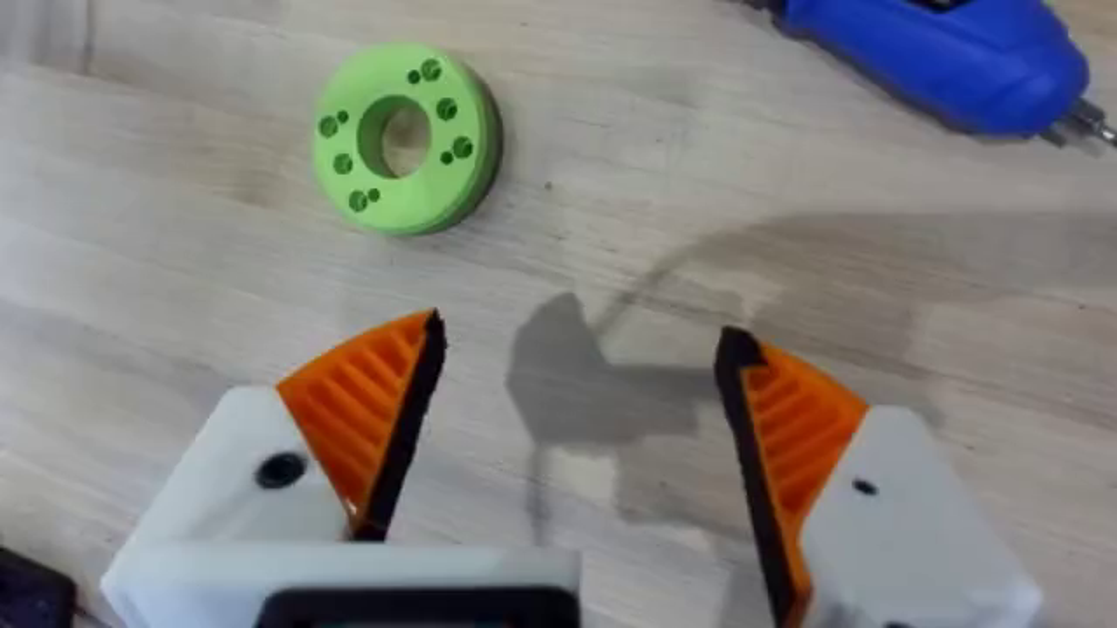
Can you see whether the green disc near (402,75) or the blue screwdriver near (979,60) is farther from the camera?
The green disc is deeper.
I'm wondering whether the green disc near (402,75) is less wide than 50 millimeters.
no
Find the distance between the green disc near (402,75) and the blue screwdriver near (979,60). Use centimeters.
Roughly 22.8 centimeters in a straight line.
